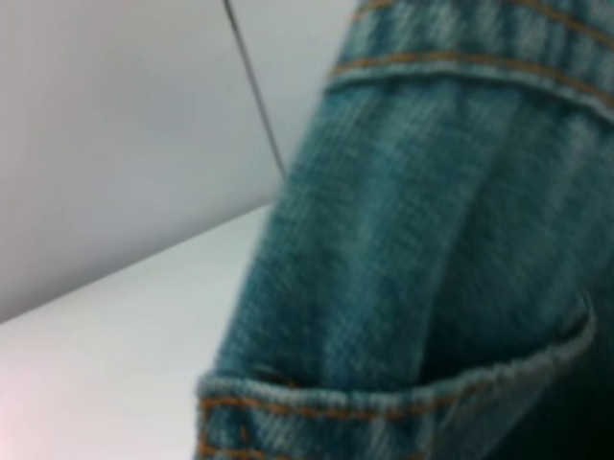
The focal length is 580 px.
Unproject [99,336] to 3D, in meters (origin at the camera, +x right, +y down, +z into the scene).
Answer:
(-0.178, 0.088, 0.487)

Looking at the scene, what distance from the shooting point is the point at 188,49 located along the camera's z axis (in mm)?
555

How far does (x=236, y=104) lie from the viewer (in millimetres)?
595

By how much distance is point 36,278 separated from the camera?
0.587m

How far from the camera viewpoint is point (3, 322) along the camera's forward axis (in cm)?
58.9

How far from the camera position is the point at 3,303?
0.582m

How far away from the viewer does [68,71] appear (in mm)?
522

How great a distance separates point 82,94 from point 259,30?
179 mm

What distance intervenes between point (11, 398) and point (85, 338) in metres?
0.071

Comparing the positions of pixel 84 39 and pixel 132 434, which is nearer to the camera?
pixel 132 434

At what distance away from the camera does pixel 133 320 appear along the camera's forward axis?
0.493 meters

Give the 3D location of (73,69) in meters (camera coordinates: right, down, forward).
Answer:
(-0.214, -0.145, 0.523)

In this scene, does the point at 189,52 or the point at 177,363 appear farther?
the point at 189,52

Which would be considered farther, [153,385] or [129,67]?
[129,67]

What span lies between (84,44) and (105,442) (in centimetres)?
34.2

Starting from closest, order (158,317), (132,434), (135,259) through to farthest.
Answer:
(132,434)
(158,317)
(135,259)

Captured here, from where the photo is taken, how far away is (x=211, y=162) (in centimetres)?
60.9

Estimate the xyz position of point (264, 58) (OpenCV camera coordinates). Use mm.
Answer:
(-50, -174, 589)

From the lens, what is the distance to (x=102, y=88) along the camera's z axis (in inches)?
21.20

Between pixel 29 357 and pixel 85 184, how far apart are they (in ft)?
0.562

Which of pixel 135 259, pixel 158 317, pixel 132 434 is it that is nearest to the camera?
pixel 132 434

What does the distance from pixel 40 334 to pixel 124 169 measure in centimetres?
17.2

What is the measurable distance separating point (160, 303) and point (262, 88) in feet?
0.798
